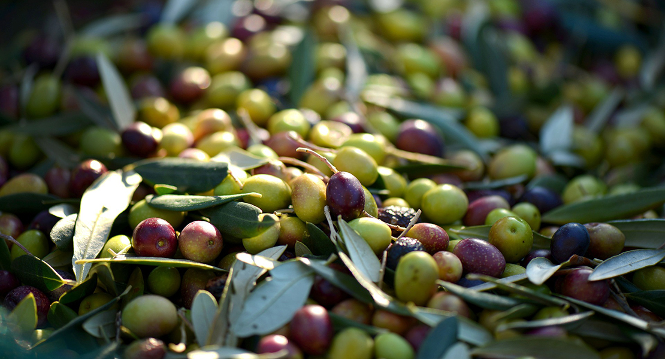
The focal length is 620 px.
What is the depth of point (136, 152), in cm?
31.5
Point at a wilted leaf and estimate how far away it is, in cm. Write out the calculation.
Pixel: (192, 201)
Edges: (148, 204), (260, 195)
Apparent size = sqrt((260 - 148)**2 + (204 - 195)**2) = 112 px
True size ~ 4.7 cm
Depth = focal length * true size / apparent size = 620 * 4.7 / 112 = 26.0 cm
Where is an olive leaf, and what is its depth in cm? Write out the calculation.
Pixel: (151, 261)
Edges: (77, 260), (224, 271)
Apparent size = sqrt((224 - 77)**2 + (271 - 260)**2) = 147 px
True size ~ 5.6 cm
Depth = focal length * true size / apparent size = 620 * 5.6 / 147 = 23.6 cm
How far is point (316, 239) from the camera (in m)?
0.25
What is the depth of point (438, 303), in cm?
22.6
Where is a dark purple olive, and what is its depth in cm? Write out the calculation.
Pixel: (345, 195)
Edges: (339, 171), (350, 219)
Apparent size = sqrt((350 - 339)**2 + (219 - 171)**2) = 49 px
True size ~ 2.0 cm
Depth = focal length * true size / apparent size = 620 * 2.0 / 49 = 25.3 cm
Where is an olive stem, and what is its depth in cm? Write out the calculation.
Pixel: (304, 166)
Edges: (279, 157), (329, 178)
Apparent size = sqrt((329 - 279)**2 + (178 - 157)**2) = 54 px
True size ~ 2.4 cm
Depth = focal length * true size / apparent size = 620 * 2.4 / 54 = 27.6 cm
